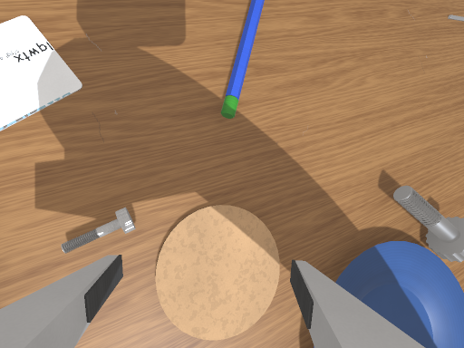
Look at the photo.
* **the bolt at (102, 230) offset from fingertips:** left by 6 centimetres, up by 1 centimetre, forward by 2 centimetres
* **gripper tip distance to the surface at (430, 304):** 22 centimetres
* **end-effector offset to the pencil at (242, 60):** right by 2 centimetres, up by 11 centimetres, forward by 9 centimetres
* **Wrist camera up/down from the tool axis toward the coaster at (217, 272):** down
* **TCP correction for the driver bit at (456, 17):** right by 28 centimetres, up by 19 centimetres
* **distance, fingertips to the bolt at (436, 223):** 20 centimetres
